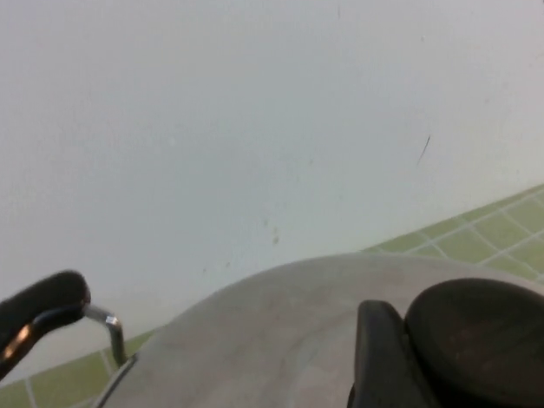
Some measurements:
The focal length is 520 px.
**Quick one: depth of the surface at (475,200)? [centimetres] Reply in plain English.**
It's about 54.8 centimetres away.

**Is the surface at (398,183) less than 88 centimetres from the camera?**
yes

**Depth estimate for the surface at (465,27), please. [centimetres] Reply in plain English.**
Looks like 43.3 centimetres.

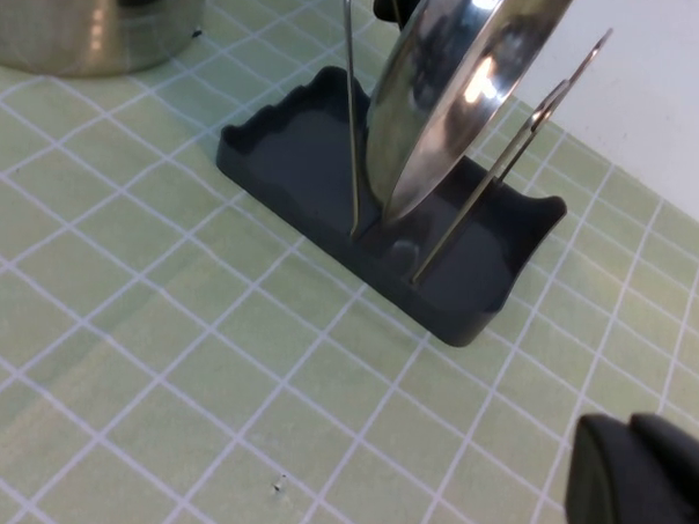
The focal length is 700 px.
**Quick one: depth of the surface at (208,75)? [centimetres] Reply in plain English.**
It's about 50.0 centimetres away.

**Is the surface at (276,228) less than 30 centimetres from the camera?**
no

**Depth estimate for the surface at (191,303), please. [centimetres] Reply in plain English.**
Looks like 37.8 centimetres.

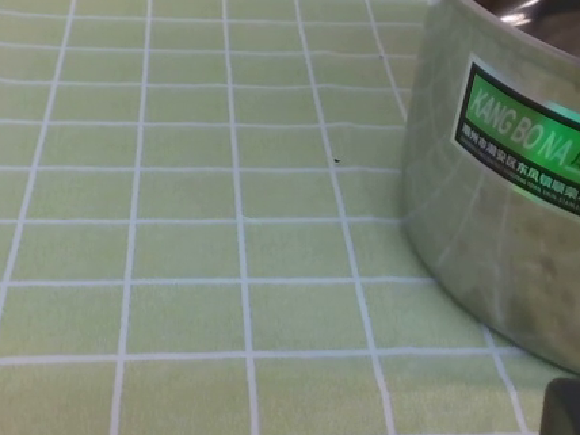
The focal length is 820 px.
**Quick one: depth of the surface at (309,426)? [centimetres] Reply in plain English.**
It's about 30.9 centimetres away.

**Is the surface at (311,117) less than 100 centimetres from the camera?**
yes

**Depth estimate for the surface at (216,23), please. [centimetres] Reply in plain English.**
Looks like 58.5 centimetres.

